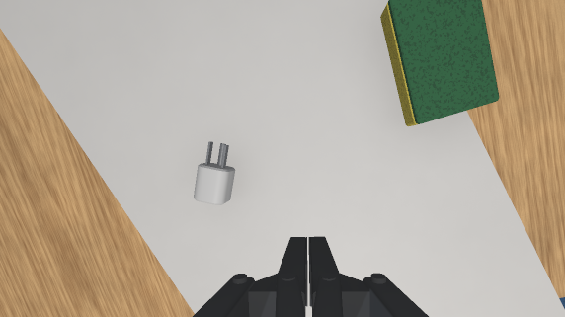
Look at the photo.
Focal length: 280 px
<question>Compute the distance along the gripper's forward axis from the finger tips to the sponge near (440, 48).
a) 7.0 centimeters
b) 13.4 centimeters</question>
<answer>a</answer>
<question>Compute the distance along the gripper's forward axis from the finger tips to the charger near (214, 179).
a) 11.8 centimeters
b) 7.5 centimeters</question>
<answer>b</answer>
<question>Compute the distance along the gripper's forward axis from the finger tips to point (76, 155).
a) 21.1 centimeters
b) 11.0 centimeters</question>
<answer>b</answer>
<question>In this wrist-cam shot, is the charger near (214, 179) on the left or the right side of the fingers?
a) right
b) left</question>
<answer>b</answer>
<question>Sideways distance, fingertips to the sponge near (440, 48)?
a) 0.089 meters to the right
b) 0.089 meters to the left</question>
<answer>a</answer>
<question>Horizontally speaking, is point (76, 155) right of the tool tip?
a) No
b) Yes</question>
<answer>a</answer>
